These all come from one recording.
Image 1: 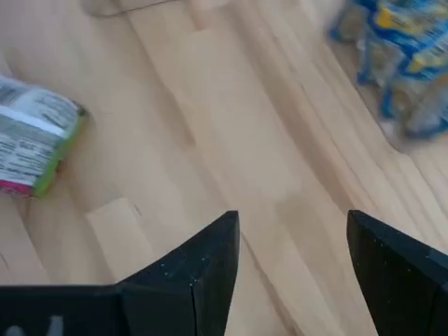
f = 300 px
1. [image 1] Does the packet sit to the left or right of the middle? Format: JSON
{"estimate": "left"}
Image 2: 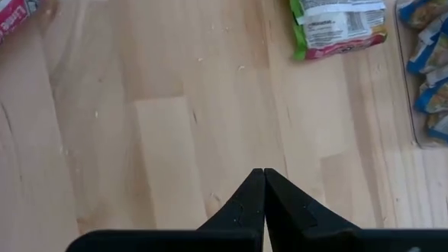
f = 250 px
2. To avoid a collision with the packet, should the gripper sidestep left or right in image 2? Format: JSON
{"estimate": "left"}
